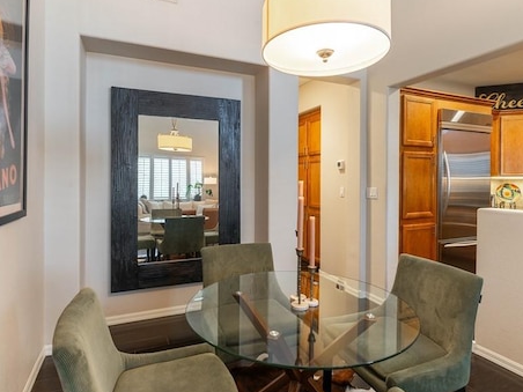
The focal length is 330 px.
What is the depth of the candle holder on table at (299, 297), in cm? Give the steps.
Edges: (296, 248), (303, 311)
Actual size ≈ 34.9 cm
Apparent size = sqrt((303 - 296)^2 + (311 - 248)^2) = 63 px
Depth = focal length * actual size / apparent size = 330 * 34.9 / 63 = 182.8 cm
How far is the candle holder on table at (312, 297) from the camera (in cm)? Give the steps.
Edges: (313, 266), (313, 307)
Actual size ≈ 24.6 cm
Apparent size = 307 - 266 = 41 px
Depth = focal length * actual size / apparent size = 330 * 24.6 / 41 = 198.0 cm
